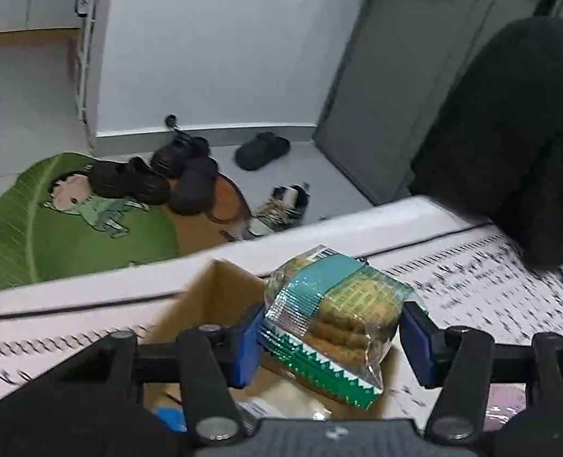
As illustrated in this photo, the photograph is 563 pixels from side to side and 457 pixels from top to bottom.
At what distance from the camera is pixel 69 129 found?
1267mm

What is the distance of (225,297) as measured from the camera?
30.2cm

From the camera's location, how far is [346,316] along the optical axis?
4.92 inches

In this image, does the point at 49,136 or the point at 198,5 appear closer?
the point at 198,5

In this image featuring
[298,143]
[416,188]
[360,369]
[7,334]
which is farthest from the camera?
[298,143]

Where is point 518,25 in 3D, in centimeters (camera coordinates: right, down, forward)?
(40.8, -36.0, 55.1)

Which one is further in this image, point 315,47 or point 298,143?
point 298,143

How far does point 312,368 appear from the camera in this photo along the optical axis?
5.01 inches

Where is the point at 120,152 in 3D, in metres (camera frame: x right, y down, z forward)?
(-0.536, -0.243, 1.233)

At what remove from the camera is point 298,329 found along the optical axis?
13.0 centimetres

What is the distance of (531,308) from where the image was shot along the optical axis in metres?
0.451

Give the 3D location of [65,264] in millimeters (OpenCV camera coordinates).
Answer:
(-521, 89, 861)

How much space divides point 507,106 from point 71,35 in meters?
2.152

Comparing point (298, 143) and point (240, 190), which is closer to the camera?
point (240, 190)

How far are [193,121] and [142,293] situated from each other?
108.9 cm

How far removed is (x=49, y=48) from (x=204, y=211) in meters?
1.455

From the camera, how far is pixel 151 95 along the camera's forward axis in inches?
46.64

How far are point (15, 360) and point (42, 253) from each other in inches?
27.71

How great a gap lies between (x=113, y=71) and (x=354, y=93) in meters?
0.874

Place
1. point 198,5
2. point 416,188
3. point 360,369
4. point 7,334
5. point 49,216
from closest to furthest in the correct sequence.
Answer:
point 360,369 → point 7,334 → point 416,188 → point 49,216 → point 198,5

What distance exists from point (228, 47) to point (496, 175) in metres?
0.984

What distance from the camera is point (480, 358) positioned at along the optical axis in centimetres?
8.2

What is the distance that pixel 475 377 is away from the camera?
74mm
